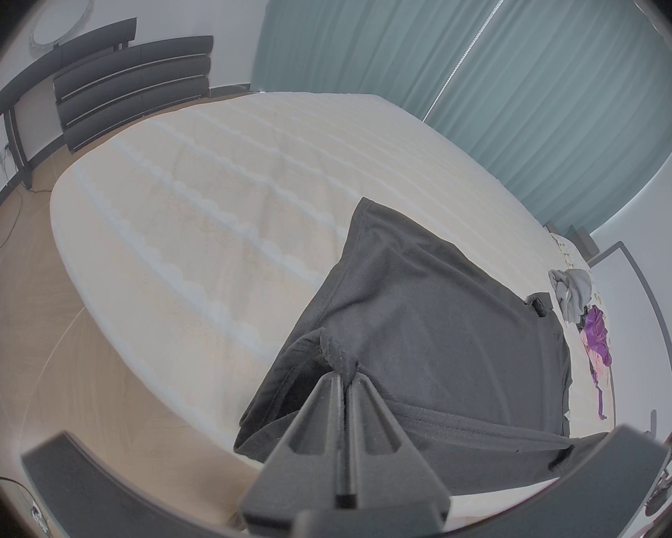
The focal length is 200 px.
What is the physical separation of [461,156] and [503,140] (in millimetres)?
659

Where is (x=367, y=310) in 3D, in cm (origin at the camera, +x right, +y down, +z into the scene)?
(3.0, 4.0, 18.8)

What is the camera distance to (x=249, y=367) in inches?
5.32

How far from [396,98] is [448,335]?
164.0 centimetres

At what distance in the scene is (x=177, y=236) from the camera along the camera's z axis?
0.16 m

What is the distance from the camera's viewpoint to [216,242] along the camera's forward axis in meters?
0.17

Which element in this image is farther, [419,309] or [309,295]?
[419,309]

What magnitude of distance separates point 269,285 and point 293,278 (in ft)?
0.07

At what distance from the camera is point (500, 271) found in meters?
0.33

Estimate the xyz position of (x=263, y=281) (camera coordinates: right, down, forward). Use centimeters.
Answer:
(-6.4, 1.1, 17.4)

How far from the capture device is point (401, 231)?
0.25 m

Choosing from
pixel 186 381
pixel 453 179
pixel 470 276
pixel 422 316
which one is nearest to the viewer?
pixel 186 381

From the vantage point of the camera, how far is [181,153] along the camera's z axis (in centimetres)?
21.9

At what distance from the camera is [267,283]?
0.17 metres

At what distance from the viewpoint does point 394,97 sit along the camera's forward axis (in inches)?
45.32

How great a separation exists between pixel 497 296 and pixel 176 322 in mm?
415

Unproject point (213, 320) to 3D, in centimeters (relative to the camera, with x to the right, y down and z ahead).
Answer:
(-9.6, 4.0, 14.2)

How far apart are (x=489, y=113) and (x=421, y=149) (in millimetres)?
1048

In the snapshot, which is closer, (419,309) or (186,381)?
(186,381)

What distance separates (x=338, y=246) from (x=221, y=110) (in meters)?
0.38

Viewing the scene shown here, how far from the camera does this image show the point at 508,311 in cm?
26.2

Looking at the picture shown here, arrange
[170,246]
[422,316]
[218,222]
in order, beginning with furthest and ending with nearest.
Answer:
1. [422,316]
2. [218,222]
3. [170,246]

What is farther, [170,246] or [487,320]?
[487,320]
